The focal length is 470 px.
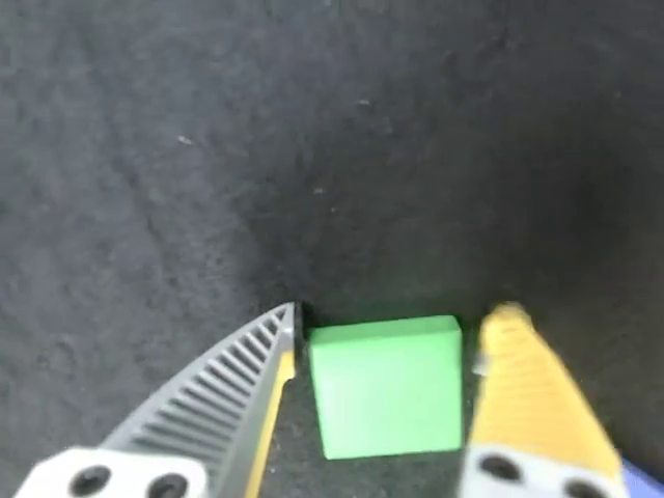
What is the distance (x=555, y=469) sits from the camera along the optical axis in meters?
0.071

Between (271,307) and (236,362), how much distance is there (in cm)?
1.7

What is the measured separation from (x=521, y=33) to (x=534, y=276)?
0.051 metres

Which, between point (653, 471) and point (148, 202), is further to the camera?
point (653, 471)

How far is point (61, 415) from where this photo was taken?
0.125 metres

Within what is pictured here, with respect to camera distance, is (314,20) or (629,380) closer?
(314,20)

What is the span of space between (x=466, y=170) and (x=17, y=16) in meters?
0.089

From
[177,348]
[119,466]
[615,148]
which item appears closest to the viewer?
[119,466]

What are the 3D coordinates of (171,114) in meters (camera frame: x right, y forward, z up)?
(-0.029, 0.091, 0.025)

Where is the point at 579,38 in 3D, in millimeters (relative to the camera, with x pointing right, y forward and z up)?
(45, 83, 36)

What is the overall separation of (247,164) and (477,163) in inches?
1.81

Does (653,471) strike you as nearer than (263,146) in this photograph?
No

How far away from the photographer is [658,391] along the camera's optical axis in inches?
4.59

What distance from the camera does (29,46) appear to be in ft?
0.284

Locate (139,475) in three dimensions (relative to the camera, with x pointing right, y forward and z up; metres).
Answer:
(-0.026, 0.069, -0.034)

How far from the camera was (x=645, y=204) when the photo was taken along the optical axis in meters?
0.096

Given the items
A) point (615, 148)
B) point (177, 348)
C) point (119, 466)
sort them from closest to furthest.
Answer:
point (119, 466) < point (615, 148) < point (177, 348)

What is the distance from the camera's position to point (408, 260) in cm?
10.4

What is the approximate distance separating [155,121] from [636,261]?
0.104 m

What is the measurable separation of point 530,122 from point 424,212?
26mm

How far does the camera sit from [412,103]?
89 mm

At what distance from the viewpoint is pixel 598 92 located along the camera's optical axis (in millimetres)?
87

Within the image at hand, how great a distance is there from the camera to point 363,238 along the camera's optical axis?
101mm
